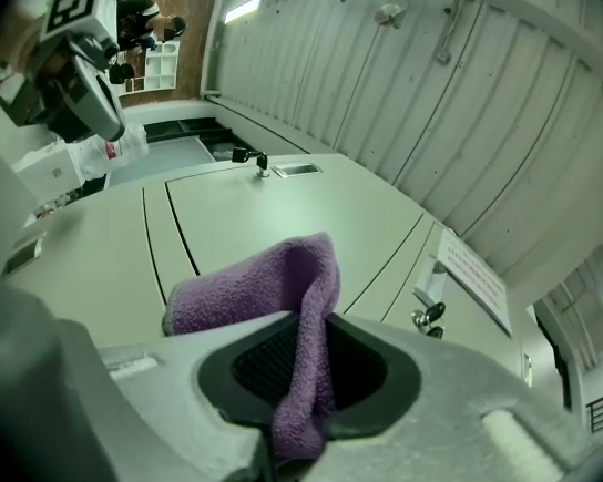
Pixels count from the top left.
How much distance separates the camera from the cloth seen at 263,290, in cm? 12cm
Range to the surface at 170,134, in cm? 191cm
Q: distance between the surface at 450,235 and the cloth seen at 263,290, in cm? 41cm
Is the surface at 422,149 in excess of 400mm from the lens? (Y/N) Y
